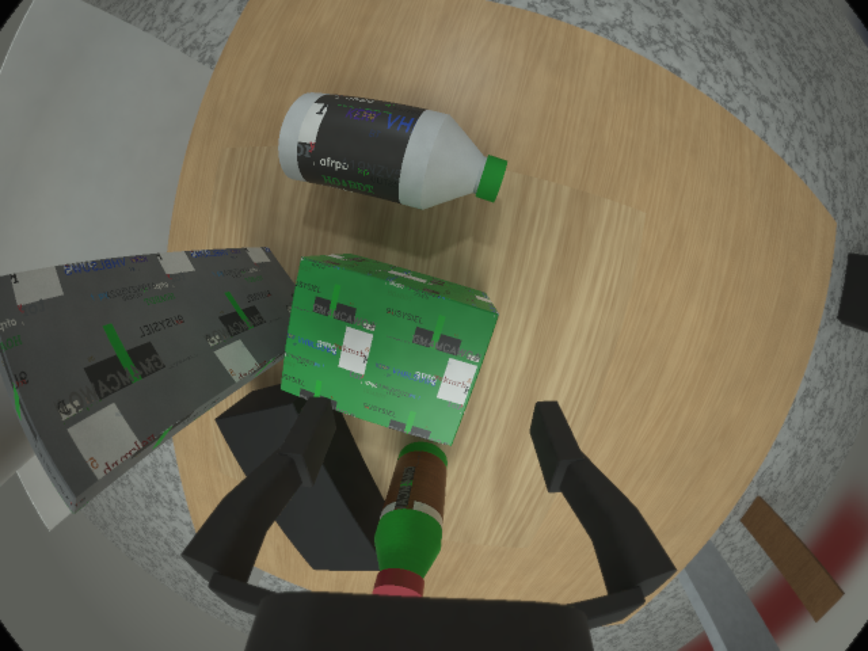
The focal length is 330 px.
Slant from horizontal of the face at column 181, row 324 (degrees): 90
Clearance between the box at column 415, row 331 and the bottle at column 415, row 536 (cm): 5.9
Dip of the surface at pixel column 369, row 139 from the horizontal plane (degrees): 6
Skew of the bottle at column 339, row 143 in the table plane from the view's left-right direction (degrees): 17
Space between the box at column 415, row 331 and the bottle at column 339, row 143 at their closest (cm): 4.4
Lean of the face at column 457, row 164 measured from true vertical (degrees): 53
